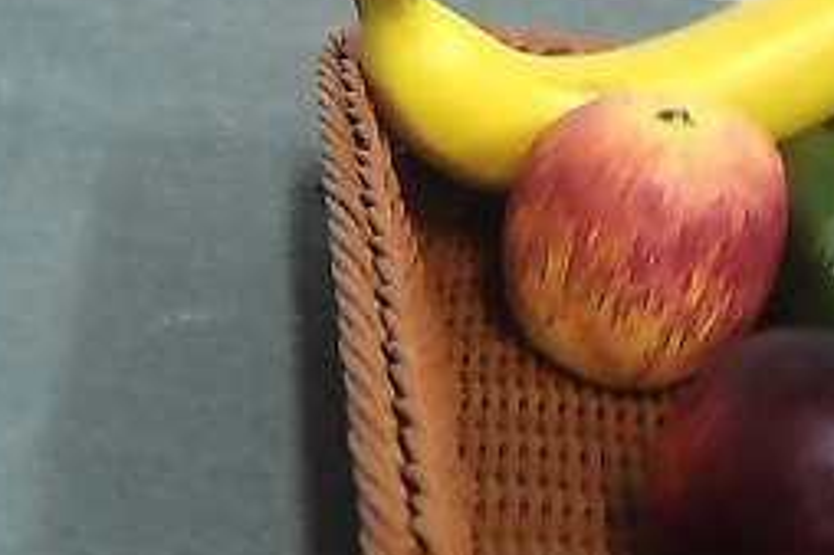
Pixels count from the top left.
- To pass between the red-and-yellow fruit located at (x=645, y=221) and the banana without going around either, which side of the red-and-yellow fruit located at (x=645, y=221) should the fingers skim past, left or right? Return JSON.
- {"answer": "right"}
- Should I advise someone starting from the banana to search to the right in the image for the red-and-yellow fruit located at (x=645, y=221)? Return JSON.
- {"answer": "no"}
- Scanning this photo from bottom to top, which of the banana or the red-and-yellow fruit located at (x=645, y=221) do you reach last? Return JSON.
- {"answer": "the banana"}
